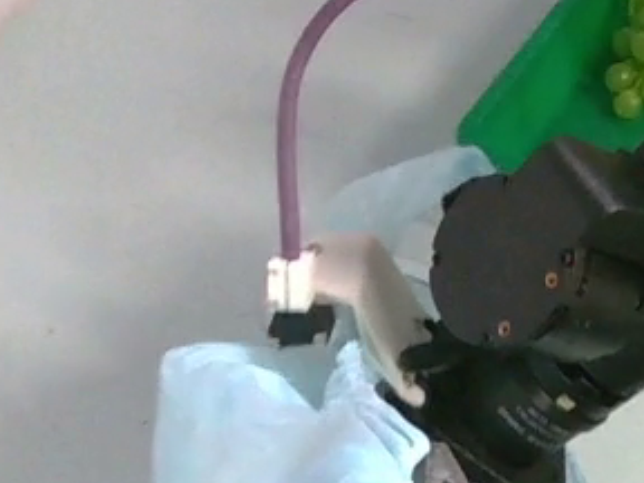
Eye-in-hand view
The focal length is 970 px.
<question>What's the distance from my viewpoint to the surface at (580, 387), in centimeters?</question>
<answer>35.1 centimeters</answer>
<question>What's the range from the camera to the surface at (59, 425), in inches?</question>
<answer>23.1 inches</answer>
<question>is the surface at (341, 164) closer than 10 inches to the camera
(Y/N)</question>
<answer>N</answer>
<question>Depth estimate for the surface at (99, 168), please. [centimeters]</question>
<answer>70.9 centimeters</answer>
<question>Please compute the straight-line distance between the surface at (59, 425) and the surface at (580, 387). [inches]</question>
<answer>13.8 inches</answer>
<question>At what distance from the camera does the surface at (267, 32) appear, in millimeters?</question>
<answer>756 millimeters</answer>
